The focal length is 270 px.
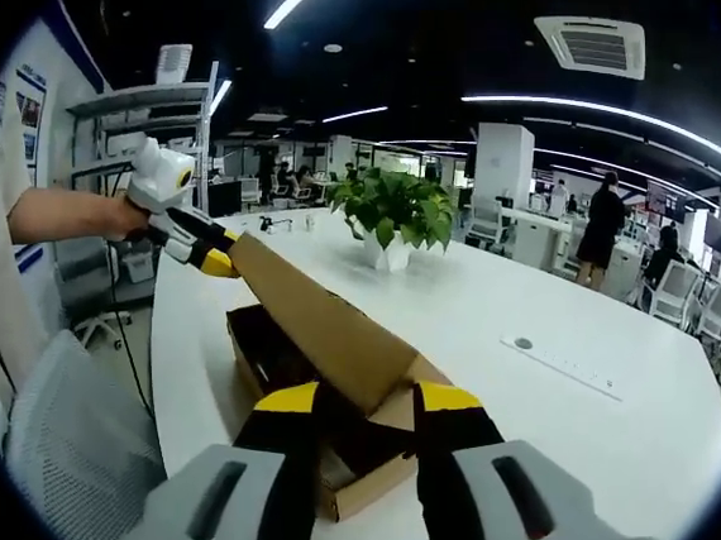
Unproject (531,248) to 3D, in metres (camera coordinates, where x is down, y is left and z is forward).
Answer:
(-0.249, -1.984, 2.630)

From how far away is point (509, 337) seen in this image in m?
0.469

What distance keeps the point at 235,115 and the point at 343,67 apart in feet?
11.019

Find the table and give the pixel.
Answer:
[593, 438]

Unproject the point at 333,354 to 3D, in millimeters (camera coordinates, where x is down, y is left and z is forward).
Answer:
(42, 14, 127)

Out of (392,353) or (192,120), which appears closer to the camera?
(392,353)

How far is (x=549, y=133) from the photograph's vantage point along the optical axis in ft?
13.600

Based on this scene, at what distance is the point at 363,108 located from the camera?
195.24 inches

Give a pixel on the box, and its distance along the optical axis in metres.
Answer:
(264,349), 0.383 metres

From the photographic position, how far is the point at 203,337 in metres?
0.416

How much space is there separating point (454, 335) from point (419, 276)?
0.301 metres

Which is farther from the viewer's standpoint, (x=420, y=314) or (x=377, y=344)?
(x=420, y=314)

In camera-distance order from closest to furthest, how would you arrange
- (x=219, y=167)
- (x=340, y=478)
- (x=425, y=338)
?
(x=340, y=478)
(x=425, y=338)
(x=219, y=167)

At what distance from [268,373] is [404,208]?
1.666 feet

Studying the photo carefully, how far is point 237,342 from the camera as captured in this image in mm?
304

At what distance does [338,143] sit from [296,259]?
554.0 cm

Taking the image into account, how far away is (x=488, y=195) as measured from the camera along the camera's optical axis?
4.983 m

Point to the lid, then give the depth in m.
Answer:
(321, 324), 0.141 m

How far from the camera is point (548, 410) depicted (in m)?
0.279

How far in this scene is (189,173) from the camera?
254mm
